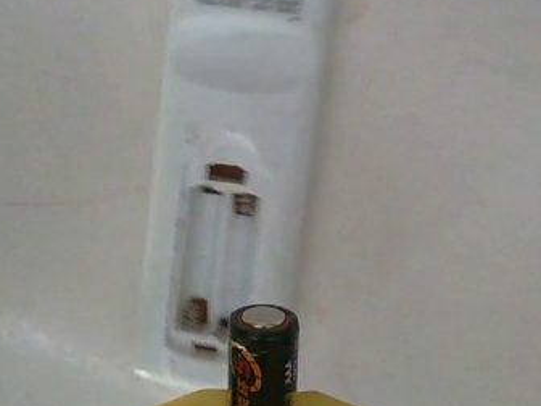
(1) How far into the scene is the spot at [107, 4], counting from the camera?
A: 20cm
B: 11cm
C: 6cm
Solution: A
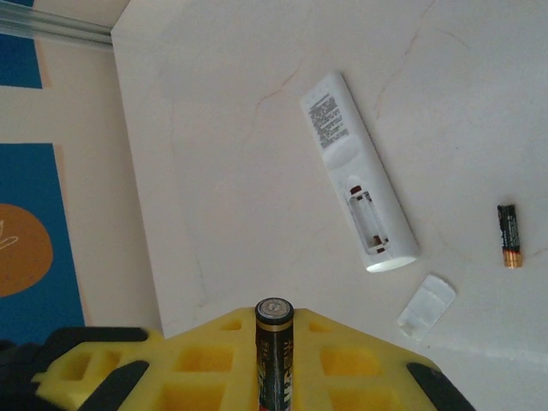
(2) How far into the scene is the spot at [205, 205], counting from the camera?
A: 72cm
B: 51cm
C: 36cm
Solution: B
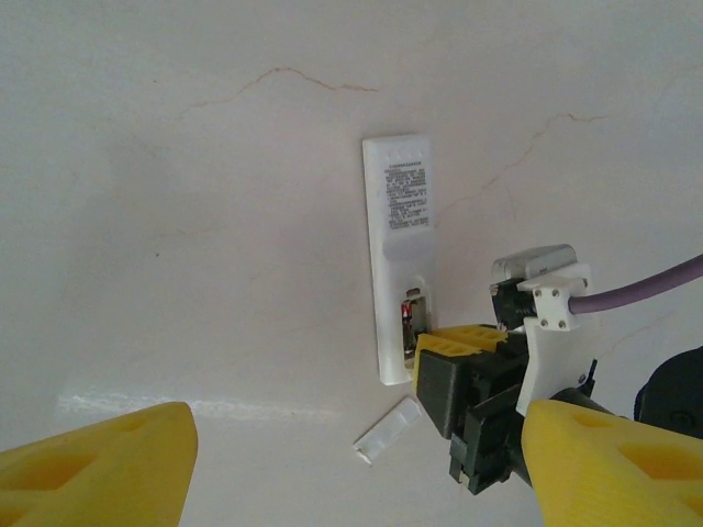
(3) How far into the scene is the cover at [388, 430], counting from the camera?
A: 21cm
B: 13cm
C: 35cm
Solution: C
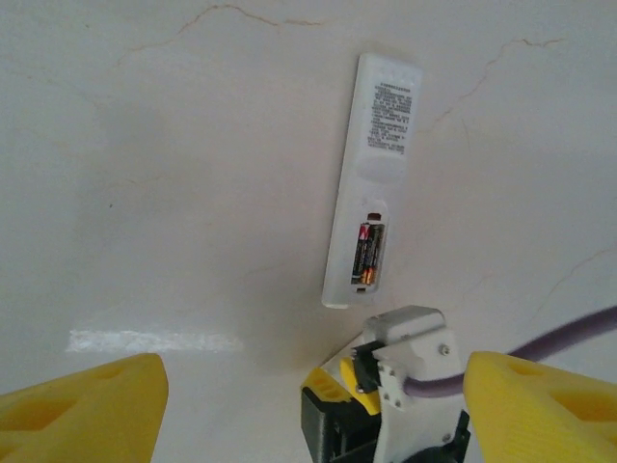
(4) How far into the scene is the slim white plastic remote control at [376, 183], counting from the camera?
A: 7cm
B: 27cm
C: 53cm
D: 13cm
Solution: B
